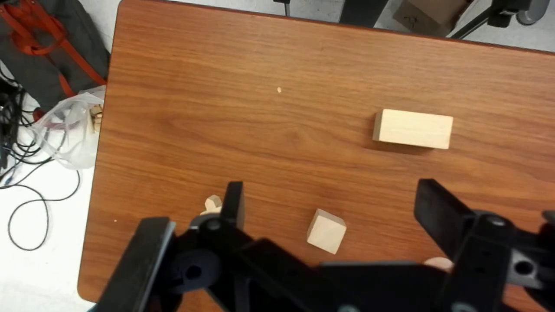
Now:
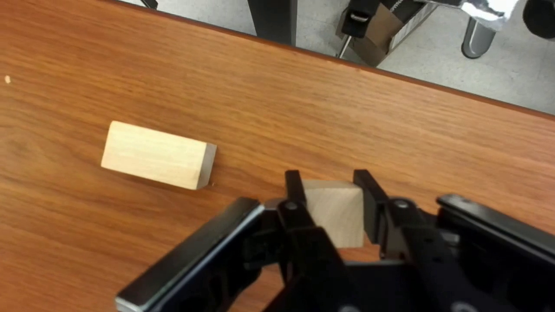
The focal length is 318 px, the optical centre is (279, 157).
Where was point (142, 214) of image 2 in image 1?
[388, 173]
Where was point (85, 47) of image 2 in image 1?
[334, 61]
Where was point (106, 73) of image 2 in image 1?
[351, 77]
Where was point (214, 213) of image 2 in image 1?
[441, 167]
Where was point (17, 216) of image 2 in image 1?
[297, 184]
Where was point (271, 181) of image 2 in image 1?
[480, 140]
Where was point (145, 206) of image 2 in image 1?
[389, 167]
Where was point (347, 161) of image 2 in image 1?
[538, 120]
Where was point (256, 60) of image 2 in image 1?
[463, 55]
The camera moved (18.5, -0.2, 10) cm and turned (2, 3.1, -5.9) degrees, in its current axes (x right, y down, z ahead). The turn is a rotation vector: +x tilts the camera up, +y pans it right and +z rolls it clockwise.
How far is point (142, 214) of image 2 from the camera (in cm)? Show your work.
Match in image 1: (388, 173)
Lens distortion: small
Without the rotation = (388, 173) rotated by (-2, -3.1, 5.9) degrees = (367, 194)
Shift in x = 367 - 142 = 225 px
Pixels from centre = 367 - 279 = 88 px
Depth = (focal length * move right - pixels from centre * move ahead) / shift = (318 * 18.5 - 88 * 10) / 225 = (5883 - 880) / 225 = 5003 / 225 = 22.2 cm
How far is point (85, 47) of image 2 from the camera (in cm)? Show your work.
Match in image 1: (334, 61)
Lens distortion: small
Without the rotation = (334, 61) rotated by (-2, -3.1, 5.9) degrees = (325, 79)
Shift in x = 325 - 85 = 240 px
Pixels from centre = 325 - 279 = 46 px
Depth = (focal length * move right - pixels from centre * move ahead) / shift = (318 * 18.5 - 46 * 10) / 240 = (5883 - 460) / 240 = 5423 / 240 = 22.6 cm
